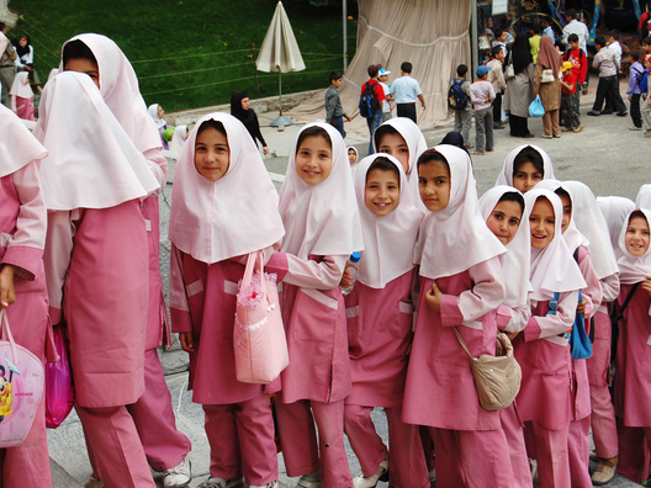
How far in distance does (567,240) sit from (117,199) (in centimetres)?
227

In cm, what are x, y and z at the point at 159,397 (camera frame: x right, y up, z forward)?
(-74, -68, 332)

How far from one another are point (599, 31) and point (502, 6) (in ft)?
18.4

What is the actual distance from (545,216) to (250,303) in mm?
1575

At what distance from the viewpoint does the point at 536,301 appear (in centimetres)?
367

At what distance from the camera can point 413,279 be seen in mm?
3512

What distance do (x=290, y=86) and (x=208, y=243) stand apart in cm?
1401

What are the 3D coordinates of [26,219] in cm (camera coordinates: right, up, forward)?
(-105, 8, 263)

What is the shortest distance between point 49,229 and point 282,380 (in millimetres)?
1179

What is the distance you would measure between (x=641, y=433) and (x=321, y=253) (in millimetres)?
2396

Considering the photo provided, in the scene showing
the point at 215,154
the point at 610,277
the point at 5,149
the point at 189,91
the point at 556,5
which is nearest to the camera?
the point at 5,149

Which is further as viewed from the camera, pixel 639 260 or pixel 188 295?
pixel 639 260

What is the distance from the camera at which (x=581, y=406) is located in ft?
12.5

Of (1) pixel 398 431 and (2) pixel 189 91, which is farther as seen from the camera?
(2) pixel 189 91

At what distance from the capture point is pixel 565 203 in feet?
12.8

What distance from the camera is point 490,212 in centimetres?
356

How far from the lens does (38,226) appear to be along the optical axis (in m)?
2.64

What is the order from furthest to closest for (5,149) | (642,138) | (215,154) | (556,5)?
(556,5), (642,138), (215,154), (5,149)

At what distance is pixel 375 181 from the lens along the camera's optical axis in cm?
346

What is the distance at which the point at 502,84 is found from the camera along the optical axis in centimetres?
1311

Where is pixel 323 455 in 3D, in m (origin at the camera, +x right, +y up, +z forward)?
(-0.01, -0.95, 3.36)

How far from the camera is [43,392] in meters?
2.67

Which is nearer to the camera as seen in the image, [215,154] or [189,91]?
[215,154]
